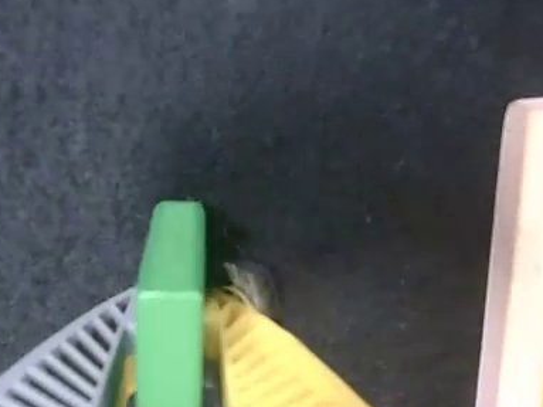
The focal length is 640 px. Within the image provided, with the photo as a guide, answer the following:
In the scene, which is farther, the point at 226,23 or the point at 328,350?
the point at 328,350

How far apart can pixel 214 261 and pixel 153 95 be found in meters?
0.04

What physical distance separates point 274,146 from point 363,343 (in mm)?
47

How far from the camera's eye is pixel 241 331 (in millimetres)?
110

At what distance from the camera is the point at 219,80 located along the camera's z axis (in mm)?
114

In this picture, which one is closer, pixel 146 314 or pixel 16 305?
pixel 146 314

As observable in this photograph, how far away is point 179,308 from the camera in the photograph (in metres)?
0.10

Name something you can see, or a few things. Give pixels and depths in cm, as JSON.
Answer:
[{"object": "square wooden tray", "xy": [535, 302], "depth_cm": 13.3}]

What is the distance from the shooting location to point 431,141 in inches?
4.82

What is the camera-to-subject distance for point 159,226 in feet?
0.37

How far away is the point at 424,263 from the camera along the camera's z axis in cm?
13.2

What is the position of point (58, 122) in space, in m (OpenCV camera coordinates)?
(-0.038, -0.015, 0.113)

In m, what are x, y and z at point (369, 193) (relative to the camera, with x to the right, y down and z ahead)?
(0.018, -0.002, 0.125)

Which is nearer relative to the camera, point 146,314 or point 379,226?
point 146,314

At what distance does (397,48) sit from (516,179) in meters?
0.03

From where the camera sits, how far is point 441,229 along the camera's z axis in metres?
0.13

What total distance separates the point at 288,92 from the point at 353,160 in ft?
0.06

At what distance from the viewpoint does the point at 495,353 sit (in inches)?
5.45
